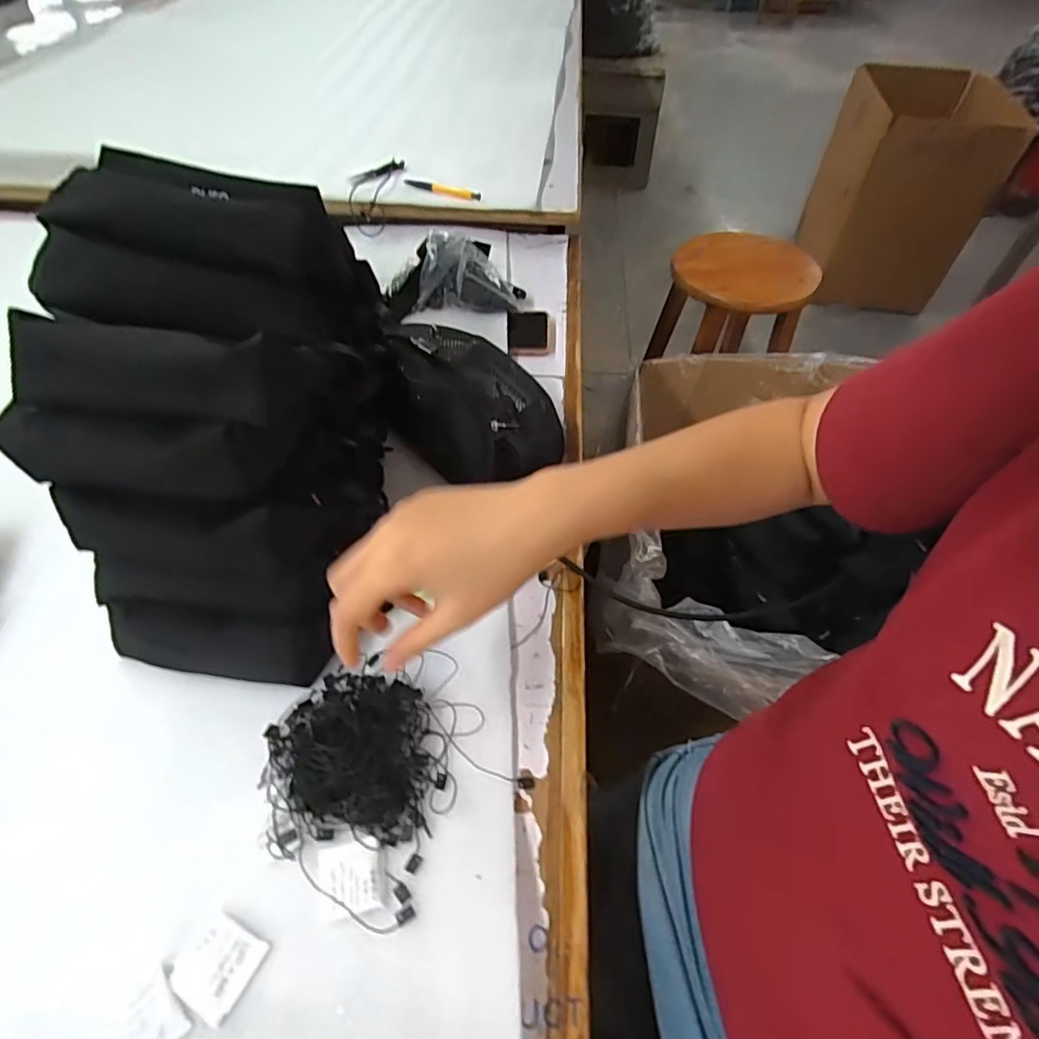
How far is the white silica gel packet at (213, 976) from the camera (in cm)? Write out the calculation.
Endpoints: (244, 926), (186, 1008)
Actual size: about 5.7 cm
Size in pixels = sqrt((244 - 186)^2 + (1008 - 926)^2) = 100 px
Focal length: about 570 px
Depth = focal length * actual size / size in pixels = 570 * 5.7 / 100 = 32.5 cm
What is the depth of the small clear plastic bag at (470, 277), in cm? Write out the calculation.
Endpoints: (418, 293), (525, 293)
Actual size: about 13.1 cm
Size in pixels = 525 - 418 = 107 px
Depth = focal length * actual size / size in pixels = 570 * 13.1 / 107 = 69.8 cm
